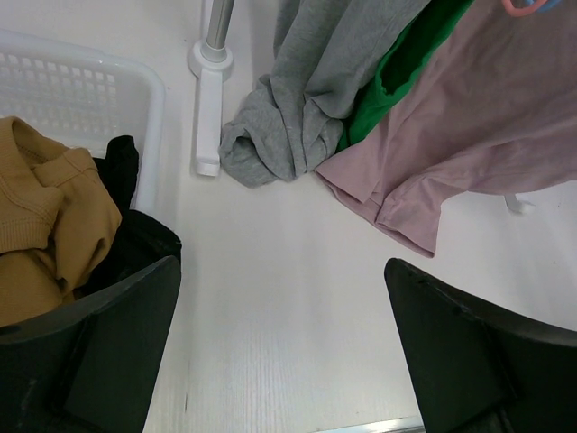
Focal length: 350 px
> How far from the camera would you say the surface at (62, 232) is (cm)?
About 26.5 cm
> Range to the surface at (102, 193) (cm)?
About 28.5 cm
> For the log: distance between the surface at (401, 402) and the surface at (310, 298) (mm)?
About 163 mm
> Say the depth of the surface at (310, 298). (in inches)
About 16.8 in
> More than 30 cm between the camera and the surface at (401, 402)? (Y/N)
Y
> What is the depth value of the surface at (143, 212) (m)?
About 0.298 m
